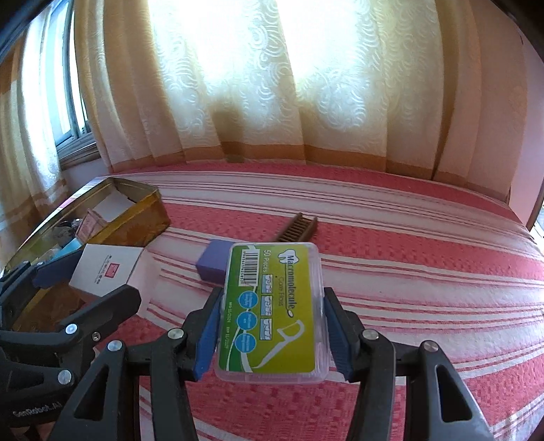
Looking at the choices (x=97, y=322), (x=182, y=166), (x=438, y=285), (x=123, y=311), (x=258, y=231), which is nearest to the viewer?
(x=97, y=322)

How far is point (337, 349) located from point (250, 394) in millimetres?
75

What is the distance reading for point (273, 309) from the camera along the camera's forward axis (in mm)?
96

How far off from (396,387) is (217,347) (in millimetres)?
123

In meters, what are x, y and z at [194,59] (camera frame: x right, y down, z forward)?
(-0.143, -0.305, 0.301)

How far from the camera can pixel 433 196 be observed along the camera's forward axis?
0.291 metres

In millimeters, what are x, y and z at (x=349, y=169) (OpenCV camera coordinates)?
(141, -95, 372)

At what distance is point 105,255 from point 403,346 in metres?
0.185

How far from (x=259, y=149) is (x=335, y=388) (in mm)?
389

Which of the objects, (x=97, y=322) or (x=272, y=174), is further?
(x=272, y=174)

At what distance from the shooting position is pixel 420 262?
18.2 cm

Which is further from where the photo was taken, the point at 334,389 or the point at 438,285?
the point at 438,285

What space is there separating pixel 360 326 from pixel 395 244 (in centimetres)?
16.3

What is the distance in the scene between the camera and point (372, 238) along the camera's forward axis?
220mm

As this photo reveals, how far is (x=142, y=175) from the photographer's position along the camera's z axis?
441 millimetres

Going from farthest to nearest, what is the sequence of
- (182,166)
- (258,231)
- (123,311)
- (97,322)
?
1. (182,166)
2. (258,231)
3. (123,311)
4. (97,322)

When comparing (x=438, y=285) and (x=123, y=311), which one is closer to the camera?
(x=123, y=311)

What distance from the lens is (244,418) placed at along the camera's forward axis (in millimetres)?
89

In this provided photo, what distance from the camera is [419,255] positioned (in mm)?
191

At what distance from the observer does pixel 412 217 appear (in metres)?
0.248

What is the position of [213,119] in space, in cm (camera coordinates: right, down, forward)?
(-11.5, -20.2, 38.4)

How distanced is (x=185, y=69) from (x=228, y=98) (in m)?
0.108

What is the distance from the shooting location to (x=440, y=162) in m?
0.308
